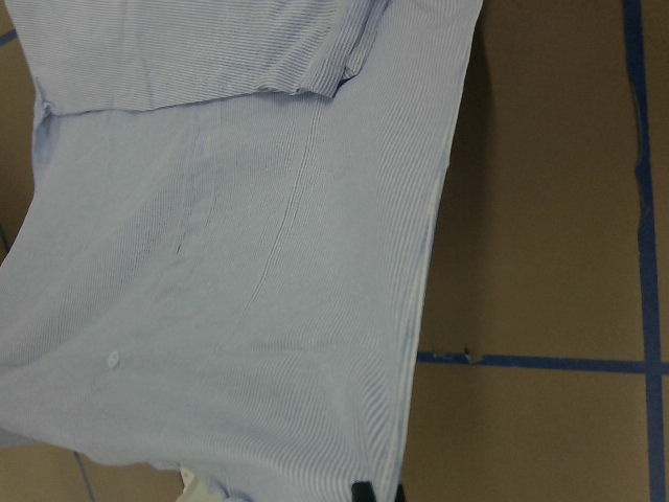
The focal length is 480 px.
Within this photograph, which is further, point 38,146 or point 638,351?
point 38,146

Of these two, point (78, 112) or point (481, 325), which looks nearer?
point (481, 325)

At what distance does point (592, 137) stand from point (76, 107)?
47.8cm

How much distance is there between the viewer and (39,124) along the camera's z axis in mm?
528

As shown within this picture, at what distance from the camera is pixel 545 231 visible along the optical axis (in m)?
0.348

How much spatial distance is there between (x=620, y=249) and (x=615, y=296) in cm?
3.4

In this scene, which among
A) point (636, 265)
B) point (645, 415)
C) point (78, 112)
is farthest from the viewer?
point (78, 112)

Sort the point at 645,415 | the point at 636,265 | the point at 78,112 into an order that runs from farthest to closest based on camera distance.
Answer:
the point at 78,112 > the point at 645,415 > the point at 636,265

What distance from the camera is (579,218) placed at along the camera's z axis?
1.099 ft

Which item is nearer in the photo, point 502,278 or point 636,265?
point 636,265

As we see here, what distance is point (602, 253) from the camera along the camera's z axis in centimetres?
33.4

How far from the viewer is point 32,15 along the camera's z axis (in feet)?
1.649

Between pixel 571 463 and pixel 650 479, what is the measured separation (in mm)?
54

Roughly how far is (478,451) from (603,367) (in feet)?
0.441

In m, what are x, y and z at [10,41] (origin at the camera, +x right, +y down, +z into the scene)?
(-0.380, -0.243, 0.561)

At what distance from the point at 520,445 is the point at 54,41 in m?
0.591

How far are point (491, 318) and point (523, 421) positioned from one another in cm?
9.2

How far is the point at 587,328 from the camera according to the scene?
35.2cm

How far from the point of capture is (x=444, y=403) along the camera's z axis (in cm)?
42.6

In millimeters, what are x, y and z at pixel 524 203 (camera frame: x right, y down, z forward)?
(136, -33, 350)

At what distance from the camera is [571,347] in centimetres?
36.1

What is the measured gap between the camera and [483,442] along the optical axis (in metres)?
0.419

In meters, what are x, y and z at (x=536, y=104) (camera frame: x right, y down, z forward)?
(0.137, -0.099, 0.328)
